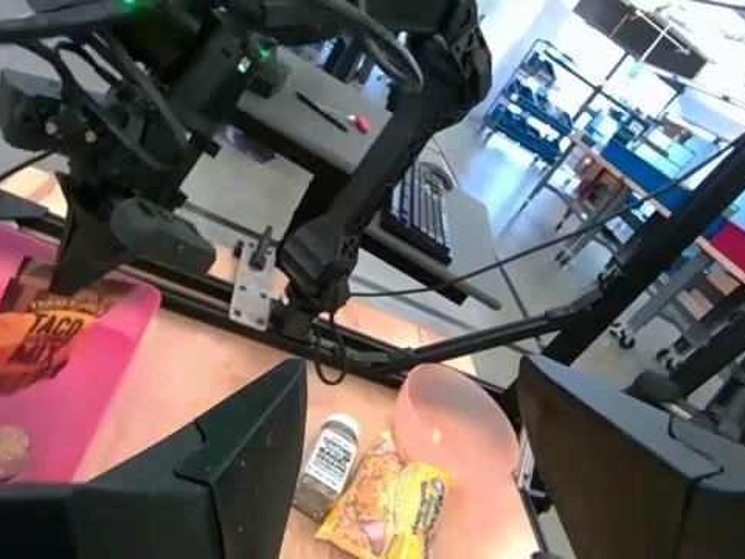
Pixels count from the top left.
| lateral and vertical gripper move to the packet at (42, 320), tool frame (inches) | left: 9.2; down: 3.4 |
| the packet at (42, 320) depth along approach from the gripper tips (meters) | 0.219 |
